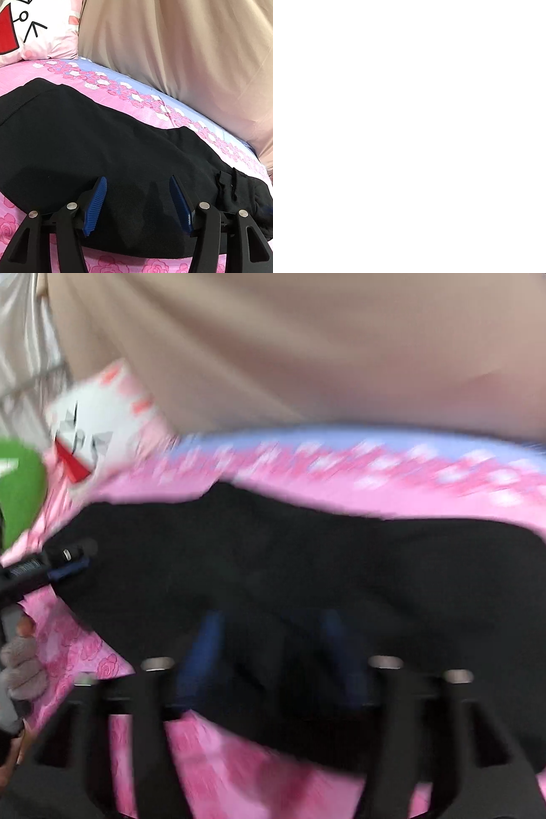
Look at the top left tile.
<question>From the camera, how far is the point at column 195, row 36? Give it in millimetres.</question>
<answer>roughly 298 millimetres</answer>
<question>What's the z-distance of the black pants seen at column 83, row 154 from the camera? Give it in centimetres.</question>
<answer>roughly 13.0 centimetres</answer>
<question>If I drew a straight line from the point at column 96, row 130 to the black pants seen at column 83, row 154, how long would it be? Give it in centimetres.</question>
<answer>roughly 3.7 centimetres</answer>
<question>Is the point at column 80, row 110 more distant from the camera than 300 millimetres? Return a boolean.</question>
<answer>false</answer>
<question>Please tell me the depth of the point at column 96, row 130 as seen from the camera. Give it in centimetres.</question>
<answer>roughly 15.6 centimetres</answer>
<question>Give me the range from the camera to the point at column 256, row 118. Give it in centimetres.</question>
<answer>roughly 41.3 centimetres</answer>
